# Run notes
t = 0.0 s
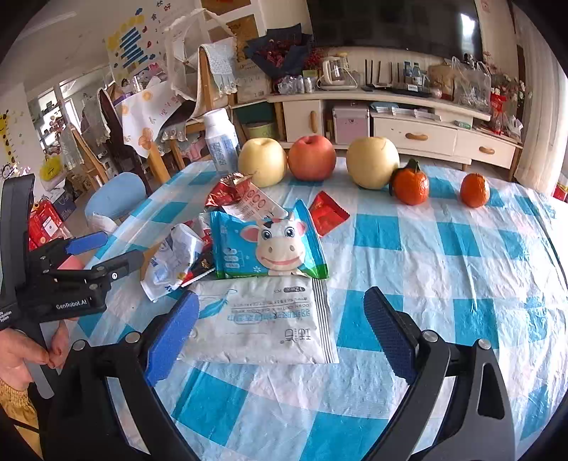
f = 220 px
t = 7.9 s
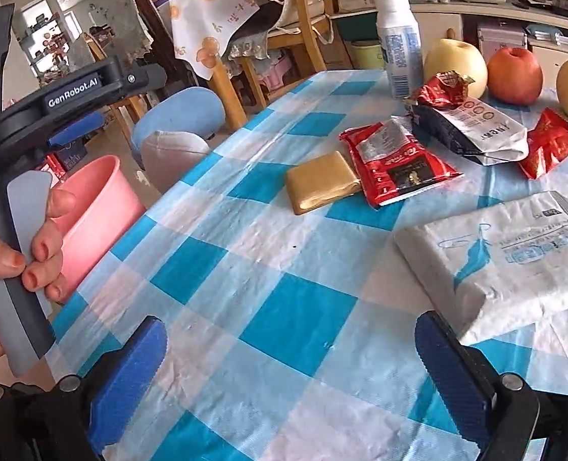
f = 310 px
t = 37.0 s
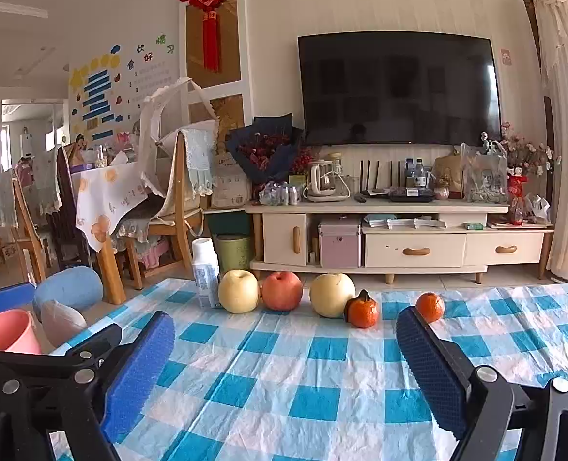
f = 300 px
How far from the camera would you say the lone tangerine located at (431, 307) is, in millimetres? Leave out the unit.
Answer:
436
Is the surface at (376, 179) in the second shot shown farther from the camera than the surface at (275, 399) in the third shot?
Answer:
nope
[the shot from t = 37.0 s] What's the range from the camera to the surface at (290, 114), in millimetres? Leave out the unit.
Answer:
1704
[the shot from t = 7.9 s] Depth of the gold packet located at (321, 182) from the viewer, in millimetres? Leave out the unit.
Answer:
257
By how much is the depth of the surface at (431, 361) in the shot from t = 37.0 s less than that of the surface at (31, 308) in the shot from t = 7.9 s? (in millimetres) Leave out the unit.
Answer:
52
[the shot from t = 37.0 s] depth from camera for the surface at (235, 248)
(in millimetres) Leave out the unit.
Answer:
1768
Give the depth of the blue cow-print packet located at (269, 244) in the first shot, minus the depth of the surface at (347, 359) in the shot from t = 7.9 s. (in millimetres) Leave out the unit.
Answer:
32
